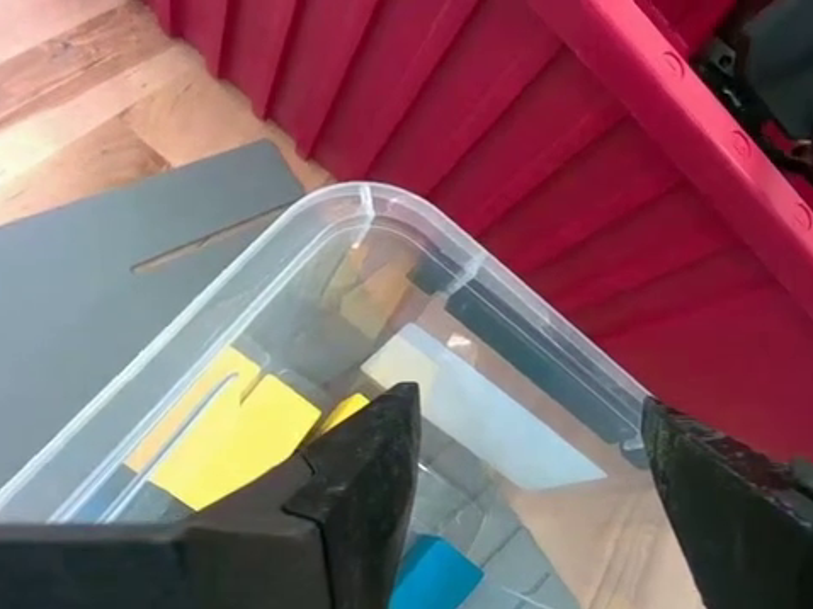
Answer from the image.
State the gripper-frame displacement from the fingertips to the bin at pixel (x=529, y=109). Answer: 10 mm to the right, 56 mm up and 125 mm forward
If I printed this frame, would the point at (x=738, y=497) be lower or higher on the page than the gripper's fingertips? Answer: lower
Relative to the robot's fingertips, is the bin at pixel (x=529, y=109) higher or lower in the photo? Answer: higher
